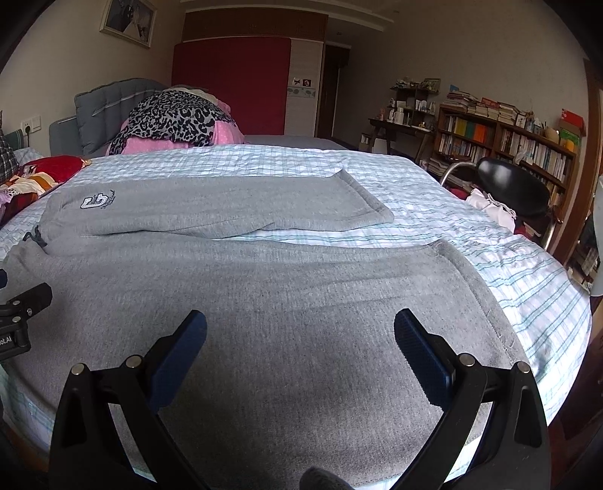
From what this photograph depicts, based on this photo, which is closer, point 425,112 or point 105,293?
point 105,293

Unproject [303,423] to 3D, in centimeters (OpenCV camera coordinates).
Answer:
(0.2, 9.8, 10.1)

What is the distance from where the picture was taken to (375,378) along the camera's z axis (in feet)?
0.410

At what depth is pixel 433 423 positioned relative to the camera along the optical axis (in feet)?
0.306

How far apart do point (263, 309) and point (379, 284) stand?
10.4 cm

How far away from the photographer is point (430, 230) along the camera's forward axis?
35.3 cm

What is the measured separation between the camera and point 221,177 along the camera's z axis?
1.550ft

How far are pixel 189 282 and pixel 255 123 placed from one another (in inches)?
138.14

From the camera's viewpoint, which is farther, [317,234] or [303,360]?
[317,234]

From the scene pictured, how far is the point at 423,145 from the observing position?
6.940 feet

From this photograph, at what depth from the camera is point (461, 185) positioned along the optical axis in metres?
1.816

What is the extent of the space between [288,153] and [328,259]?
0.535 m

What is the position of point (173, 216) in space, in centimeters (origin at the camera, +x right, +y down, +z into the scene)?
(-16.2, -3.9, 26.9)

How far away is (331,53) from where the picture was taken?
13.157 feet

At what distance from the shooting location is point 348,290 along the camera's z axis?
19.0 centimetres

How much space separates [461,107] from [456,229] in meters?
2.218
